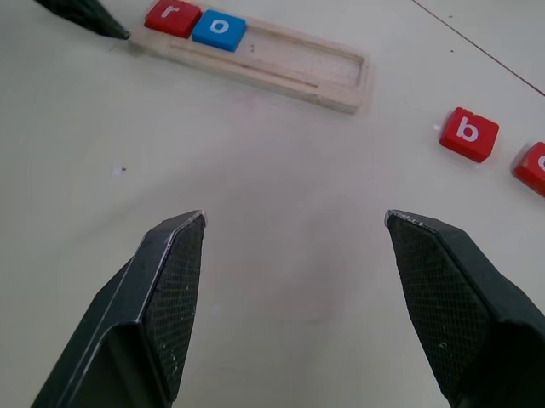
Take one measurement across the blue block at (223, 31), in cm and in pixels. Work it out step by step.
Physical span ≈ 3.3 cm
Endpoints: (197, 23), (242, 37)
Apparent span = √((242 - 197)² + (37 - 23)²) = 47 px
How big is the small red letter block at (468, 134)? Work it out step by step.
Physical span ≈ 3.0 cm
Endpoints: (447, 124), (493, 146)
Apparent span = √((493 - 447)² + (146 - 124)²) = 51 px
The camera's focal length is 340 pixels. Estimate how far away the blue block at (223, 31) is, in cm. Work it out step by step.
Distance = focal length · physical span / apparent span = 340 · 3.3 / 47 = 23.9 cm
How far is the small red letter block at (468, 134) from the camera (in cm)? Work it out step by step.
Distance = focal length · physical span / apparent span = 340 · 3.0 / 51 = 20.0 cm
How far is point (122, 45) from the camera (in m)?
0.233
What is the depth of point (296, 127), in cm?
20.8
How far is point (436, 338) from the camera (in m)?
0.073
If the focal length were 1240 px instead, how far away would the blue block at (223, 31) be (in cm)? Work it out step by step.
Distance = focal length · physical span / apparent span = 1240 · 3.3 / 47 = 87.1 cm
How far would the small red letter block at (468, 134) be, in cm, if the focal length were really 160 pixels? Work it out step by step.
Distance = focal length · physical span / apparent span = 160 · 3.0 / 51 = 9.4 cm
